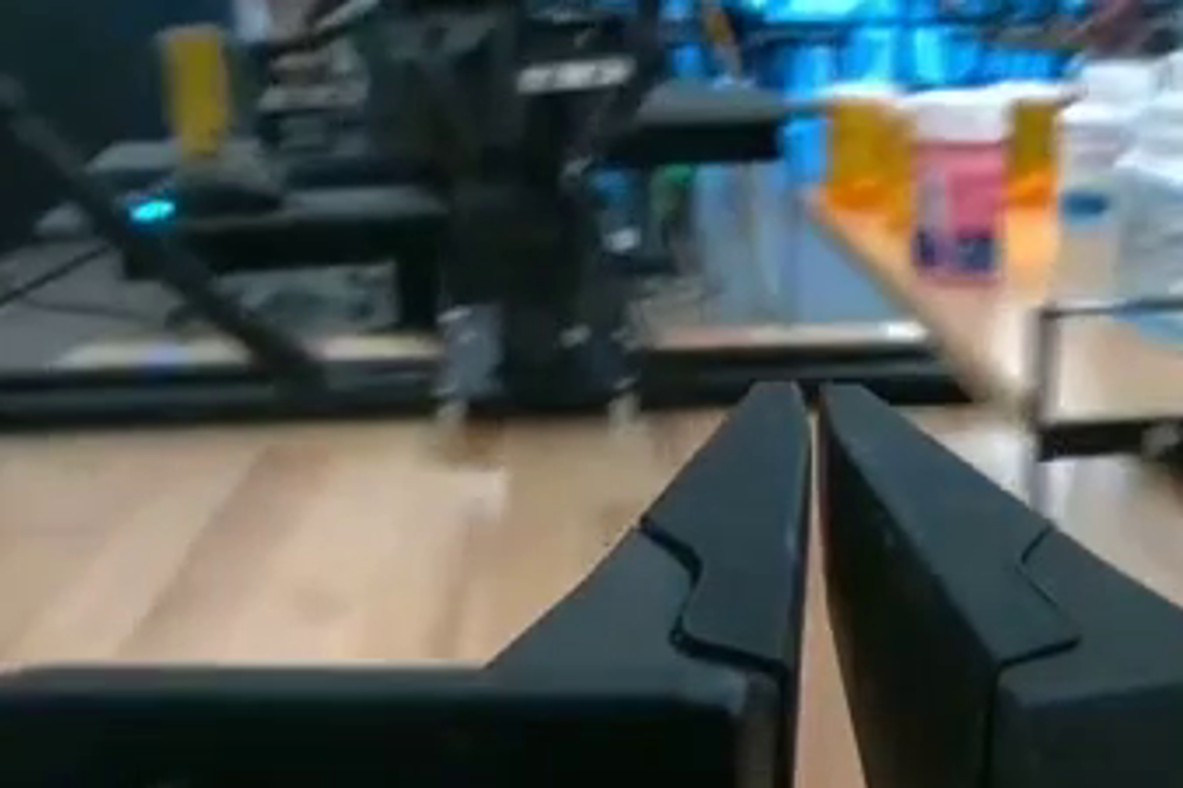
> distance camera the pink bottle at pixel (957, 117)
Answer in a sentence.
The estimated depth of the pink bottle at pixel (957, 117) from the camera is 0.475 metres.
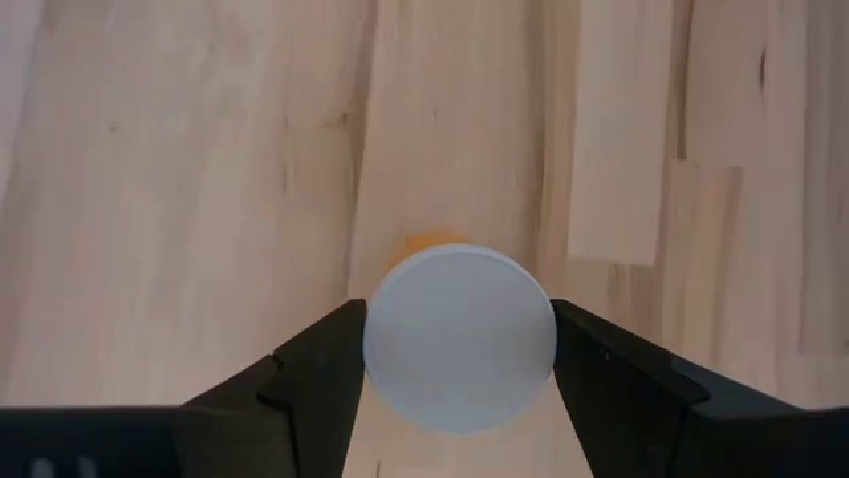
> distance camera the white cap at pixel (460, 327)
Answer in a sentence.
The estimated depth of the white cap at pixel (460, 327) from the camera is 0.095 metres.
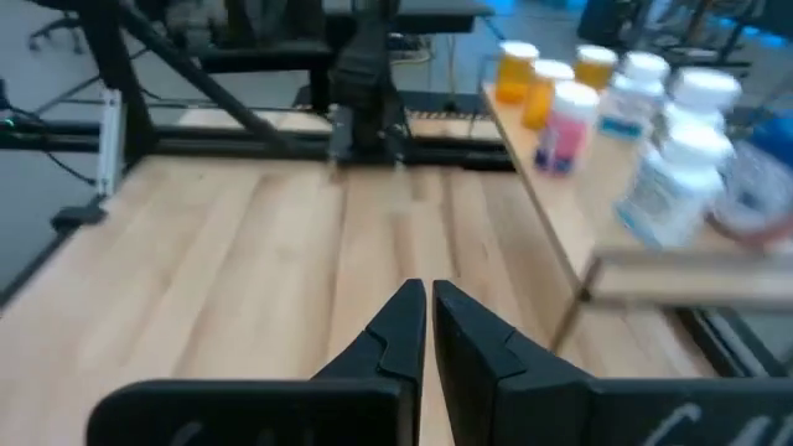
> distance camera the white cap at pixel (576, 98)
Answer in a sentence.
The estimated depth of the white cap at pixel (576, 98) from the camera is 0.354 metres.
